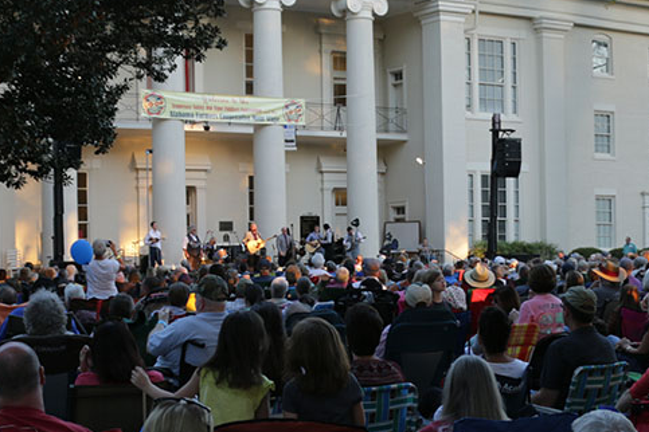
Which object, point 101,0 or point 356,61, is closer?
point 101,0

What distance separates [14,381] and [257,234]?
25.8 m

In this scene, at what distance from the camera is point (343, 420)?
5.65 metres

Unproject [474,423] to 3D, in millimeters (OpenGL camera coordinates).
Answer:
(618, -853, -4560)

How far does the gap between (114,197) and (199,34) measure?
44.3 feet

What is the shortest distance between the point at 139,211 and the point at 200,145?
2.98 metres

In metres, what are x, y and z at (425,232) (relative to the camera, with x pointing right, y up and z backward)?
(3.21, -0.55, -35.70)

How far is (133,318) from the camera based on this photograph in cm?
992

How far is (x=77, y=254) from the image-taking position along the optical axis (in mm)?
19608

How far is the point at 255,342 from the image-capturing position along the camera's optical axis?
19.8 ft

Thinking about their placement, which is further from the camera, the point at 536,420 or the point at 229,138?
the point at 229,138

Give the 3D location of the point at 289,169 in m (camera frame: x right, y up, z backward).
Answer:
(-1.13, 1.48, -36.07)

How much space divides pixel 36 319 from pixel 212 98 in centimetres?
2190

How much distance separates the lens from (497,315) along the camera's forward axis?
6863mm

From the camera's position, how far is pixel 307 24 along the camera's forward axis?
36.3m

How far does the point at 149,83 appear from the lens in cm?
3164

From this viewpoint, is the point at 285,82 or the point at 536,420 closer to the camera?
the point at 536,420

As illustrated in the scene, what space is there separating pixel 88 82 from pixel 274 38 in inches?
542

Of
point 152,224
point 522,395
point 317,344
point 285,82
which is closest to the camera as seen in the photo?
point 317,344

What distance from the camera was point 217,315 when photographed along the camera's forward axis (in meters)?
8.10

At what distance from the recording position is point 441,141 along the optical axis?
35.0m

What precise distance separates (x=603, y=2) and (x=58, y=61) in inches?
1044

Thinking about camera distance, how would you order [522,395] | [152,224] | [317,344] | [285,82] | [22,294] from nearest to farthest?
[317,344] < [522,395] < [22,294] < [152,224] < [285,82]
